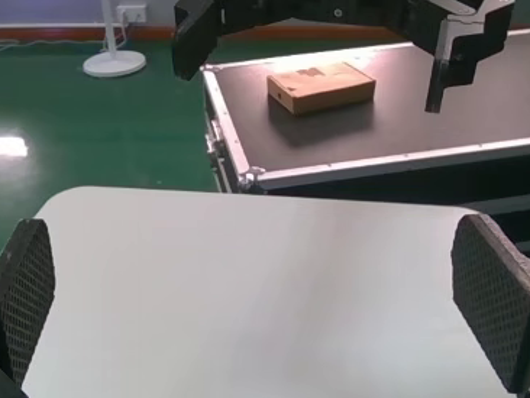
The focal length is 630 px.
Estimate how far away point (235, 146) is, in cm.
138.6
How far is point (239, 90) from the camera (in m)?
1.648
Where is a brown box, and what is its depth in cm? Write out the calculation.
Location: (314, 89)
Opposite edges: (272, 97), (372, 79)
Size in pixels = √((372 − 272)² + (97 − 79)²) = 102 px
Actual size ≈ 26.3 cm
Depth = focal length × actual size ÷ size in pixels = 630 × 26.3 ÷ 102 = 162.4 cm
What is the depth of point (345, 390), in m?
0.574
